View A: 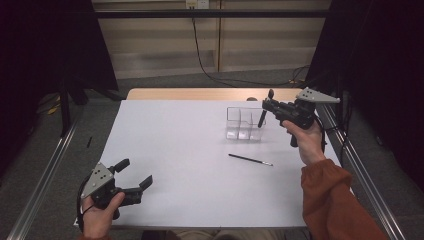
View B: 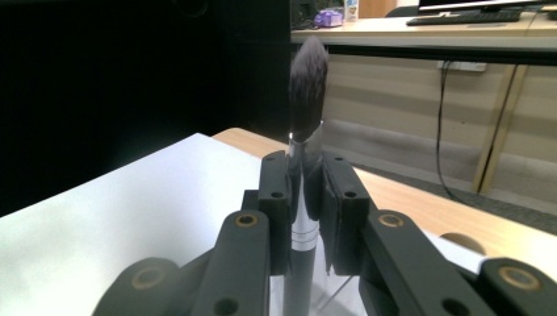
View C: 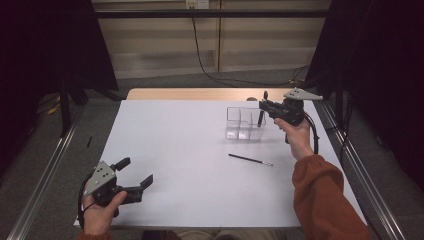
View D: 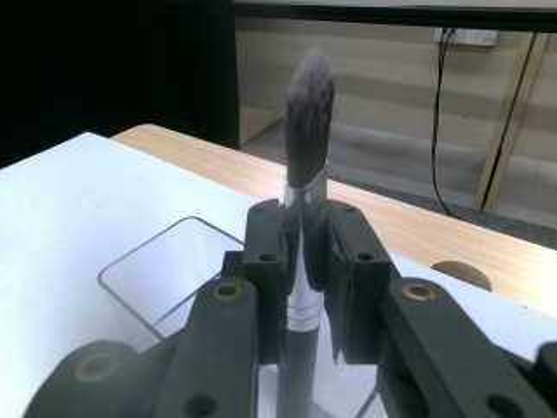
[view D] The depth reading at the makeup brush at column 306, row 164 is 8.4 cm.
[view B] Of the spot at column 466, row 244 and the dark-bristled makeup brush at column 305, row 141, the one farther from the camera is the spot at column 466, row 244.
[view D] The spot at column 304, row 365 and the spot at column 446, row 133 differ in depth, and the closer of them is the spot at column 304, row 365.
